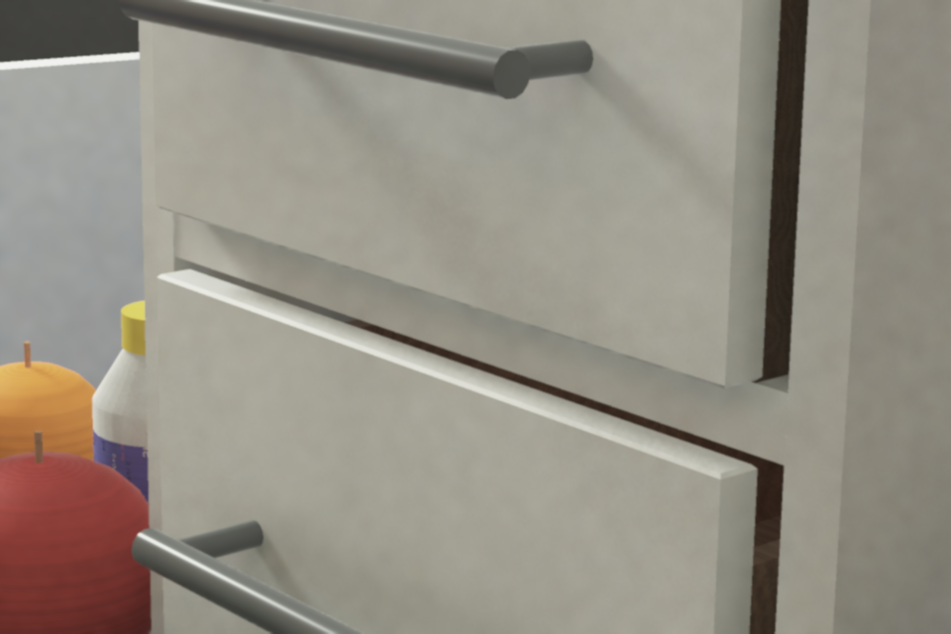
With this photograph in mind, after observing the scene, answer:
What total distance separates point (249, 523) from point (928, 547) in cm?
21.5

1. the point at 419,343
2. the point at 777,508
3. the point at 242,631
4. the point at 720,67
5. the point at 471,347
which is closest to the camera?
the point at 720,67

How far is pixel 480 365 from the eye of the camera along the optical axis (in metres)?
0.77

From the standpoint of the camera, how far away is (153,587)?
2.454 feet

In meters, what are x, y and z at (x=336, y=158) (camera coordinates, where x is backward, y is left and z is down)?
(-0.618, 0.037, -0.042)

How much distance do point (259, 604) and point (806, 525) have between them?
0.16 metres

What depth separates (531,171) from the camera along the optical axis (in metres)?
0.56

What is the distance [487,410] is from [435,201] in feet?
0.18

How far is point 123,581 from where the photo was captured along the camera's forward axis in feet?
2.46

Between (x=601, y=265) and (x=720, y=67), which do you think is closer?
(x=720, y=67)

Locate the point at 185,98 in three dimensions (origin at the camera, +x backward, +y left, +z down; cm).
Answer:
(-66.8, 8.2, -6.2)

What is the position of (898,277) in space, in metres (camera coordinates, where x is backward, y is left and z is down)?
(-0.511, -0.092, -0.009)

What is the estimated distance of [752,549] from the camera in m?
0.54

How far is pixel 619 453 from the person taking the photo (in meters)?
0.55

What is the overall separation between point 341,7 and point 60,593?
233mm

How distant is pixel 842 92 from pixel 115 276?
32.52 inches

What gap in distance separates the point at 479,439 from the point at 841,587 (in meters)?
0.11

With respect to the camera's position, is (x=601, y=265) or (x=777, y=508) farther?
(x=777, y=508)

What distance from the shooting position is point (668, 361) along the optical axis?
53.3 cm

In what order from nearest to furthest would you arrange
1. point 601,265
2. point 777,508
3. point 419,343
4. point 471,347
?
point 601,265 → point 471,347 → point 419,343 → point 777,508

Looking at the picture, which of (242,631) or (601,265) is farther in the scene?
(242,631)

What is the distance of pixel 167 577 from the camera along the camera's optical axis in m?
0.65

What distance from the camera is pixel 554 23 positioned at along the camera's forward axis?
54.4 cm
